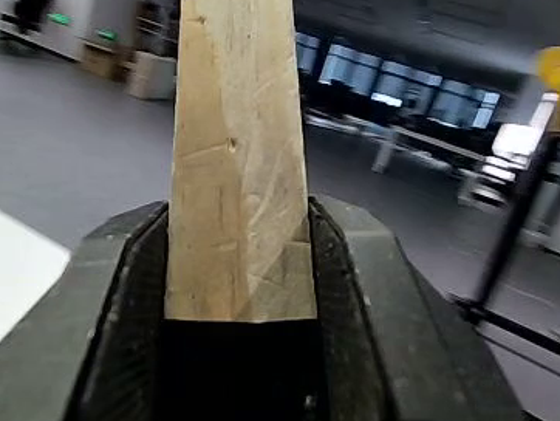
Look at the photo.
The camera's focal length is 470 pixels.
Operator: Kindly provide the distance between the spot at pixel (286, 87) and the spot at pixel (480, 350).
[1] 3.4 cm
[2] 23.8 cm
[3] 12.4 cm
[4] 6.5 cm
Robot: 4
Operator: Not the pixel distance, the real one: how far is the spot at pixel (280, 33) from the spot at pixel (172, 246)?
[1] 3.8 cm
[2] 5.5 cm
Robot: 2
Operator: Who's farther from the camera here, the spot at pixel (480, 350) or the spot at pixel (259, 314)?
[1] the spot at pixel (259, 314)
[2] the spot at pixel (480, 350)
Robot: 1
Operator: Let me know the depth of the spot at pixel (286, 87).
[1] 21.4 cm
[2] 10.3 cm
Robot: 2
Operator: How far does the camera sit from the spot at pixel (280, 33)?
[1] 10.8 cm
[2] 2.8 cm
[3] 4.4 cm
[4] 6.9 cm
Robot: 1
